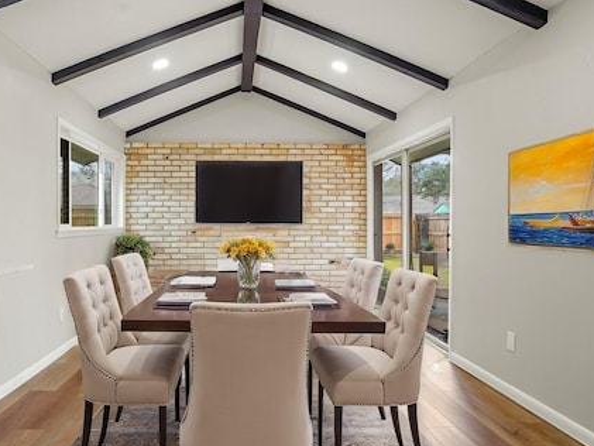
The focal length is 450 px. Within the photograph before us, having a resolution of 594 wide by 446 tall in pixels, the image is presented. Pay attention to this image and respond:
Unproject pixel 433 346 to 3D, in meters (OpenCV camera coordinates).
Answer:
(1.31, 1.20, 4.50)

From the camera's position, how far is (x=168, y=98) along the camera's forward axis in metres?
5.17

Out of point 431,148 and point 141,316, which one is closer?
point 141,316

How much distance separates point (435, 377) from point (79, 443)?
2527 mm

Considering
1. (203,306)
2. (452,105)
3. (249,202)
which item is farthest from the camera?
(249,202)

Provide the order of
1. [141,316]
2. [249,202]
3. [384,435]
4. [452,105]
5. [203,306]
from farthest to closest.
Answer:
[249,202] > [452,105] > [384,435] > [141,316] > [203,306]

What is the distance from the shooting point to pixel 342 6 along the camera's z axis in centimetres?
340

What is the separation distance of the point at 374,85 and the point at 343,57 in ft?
1.78

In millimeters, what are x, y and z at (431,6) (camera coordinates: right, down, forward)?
(874, -1433, 3119)

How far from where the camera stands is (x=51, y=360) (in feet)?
11.3

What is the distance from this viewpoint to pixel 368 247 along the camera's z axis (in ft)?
19.4

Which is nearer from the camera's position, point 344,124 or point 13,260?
point 13,260

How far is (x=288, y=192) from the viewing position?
19.4 ft

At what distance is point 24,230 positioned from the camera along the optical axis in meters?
3.04

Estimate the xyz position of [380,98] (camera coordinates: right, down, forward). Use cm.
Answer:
(86, -132, 491)

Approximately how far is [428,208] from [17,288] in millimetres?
3742

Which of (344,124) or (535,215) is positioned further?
(344,124)

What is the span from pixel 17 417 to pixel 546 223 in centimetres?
328

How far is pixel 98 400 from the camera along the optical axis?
1.87 meters

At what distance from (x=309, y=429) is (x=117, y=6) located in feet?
9.61

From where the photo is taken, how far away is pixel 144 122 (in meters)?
5.68

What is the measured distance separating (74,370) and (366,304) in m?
2.27

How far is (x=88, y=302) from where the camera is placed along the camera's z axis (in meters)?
1.89
